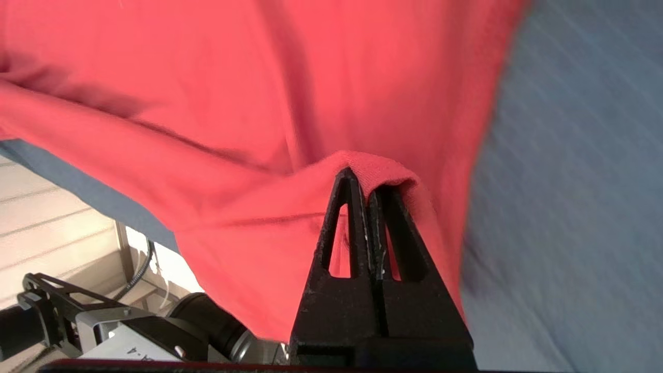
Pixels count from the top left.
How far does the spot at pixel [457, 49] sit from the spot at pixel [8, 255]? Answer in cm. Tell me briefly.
170.1cm or so.
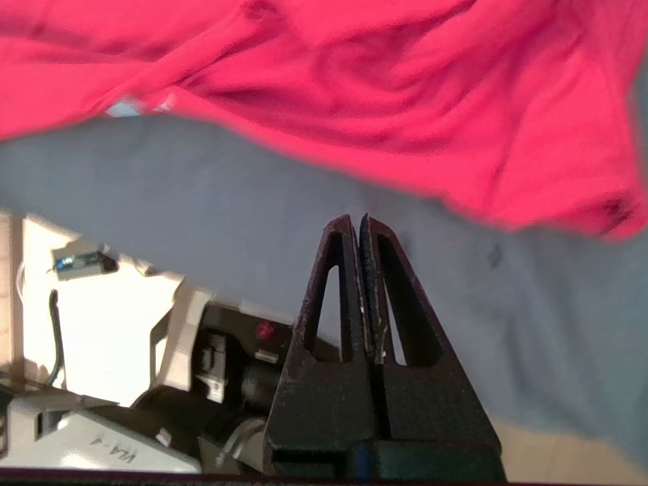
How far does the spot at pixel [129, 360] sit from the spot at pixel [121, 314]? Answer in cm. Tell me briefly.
14.8cm or so.
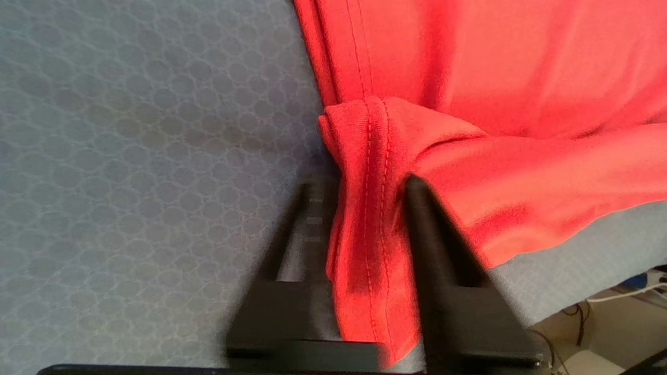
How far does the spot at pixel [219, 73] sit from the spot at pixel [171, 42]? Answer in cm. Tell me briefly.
1.8cm or so.
